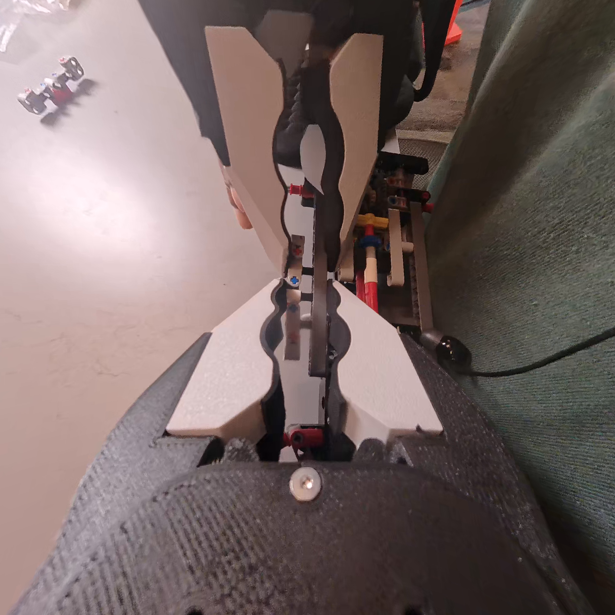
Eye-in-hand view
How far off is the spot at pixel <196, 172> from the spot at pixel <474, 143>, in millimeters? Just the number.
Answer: 221
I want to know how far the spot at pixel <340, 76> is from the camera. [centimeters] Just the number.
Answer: 10.3
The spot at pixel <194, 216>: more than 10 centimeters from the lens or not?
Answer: Yes.
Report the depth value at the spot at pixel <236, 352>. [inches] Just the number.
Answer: 3.4
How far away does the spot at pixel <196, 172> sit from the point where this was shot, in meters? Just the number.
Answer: 0.239
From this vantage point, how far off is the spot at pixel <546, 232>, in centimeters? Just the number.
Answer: 8.8
